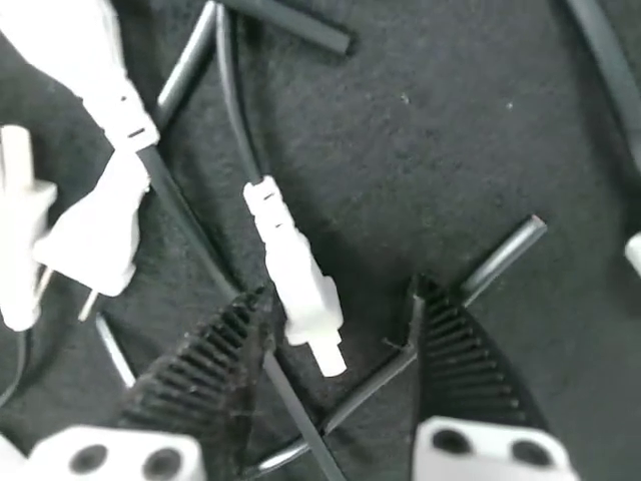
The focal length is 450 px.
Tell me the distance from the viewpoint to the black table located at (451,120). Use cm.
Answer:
Depth: 10.5 cm.
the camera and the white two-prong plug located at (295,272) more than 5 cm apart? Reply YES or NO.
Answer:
YES
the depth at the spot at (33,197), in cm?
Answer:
Depth: 11.0 cm.
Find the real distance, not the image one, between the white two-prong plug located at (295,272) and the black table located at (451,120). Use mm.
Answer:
I get 51 mm.
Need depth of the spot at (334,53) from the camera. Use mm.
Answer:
About 100 mm.
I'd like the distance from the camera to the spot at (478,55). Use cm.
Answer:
The depth is 9.9 cm.
